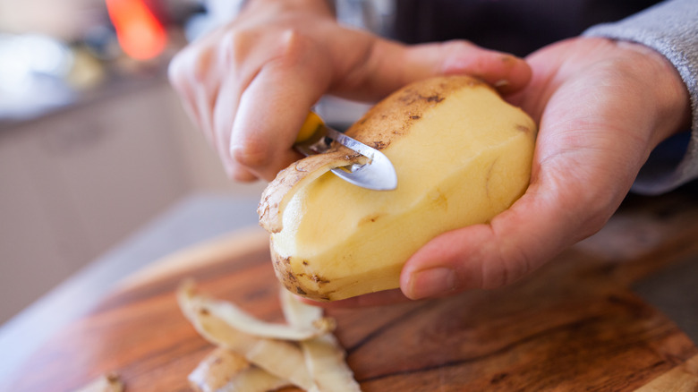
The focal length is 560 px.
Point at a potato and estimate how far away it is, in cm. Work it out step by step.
Position in the image: (427, 200)
Opposite edges: (274, 267), (521, 111)
Span in the image = √((521 - 274)² + (267 - 111)²) = 292 px
Actual span ≈ 10.9 cm
Distance from the camera = focal length × actual span / span in the image = 560 × 10.9 / 292 = 20.9 cm
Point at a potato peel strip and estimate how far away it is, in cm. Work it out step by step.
Position in the image: (259, 325)
Opposite edges: (199, 305), (329, 330)
Span in the image = √((329 - 199)² + (330 - 305)²) = 132 px
Actual span ≈ 6.6 cm
Distance from the camera = focal length × actual span / span in the image = 560 × 6.6 / 132 = 28.0 cm
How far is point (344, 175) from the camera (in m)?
0.200
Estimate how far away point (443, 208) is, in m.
0.209
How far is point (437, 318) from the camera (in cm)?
28.4
